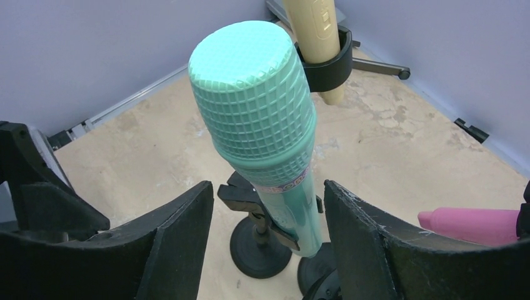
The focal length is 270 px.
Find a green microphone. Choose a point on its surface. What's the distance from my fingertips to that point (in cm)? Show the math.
Where the fingertips would meet: pixel (266, 201), depth ≈ 14.8 cm
Green microphone: pixel (245, 69), depth ≈ 8.1 cm
Forward = object depth − fingertip depth = 8.1 − 14.8 = -6.7 cm
Right of the fingertips ≈ -0.5 cm
Down from the fingertips ≈ -5.1 cm
Straight-line distance = √(forward² + right² + down²) = √((-6.7)² + (-0.5)² + (-5.1)²) = 8.4 cm
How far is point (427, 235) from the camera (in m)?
0.077
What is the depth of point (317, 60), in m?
0.223
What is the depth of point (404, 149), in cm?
56.5
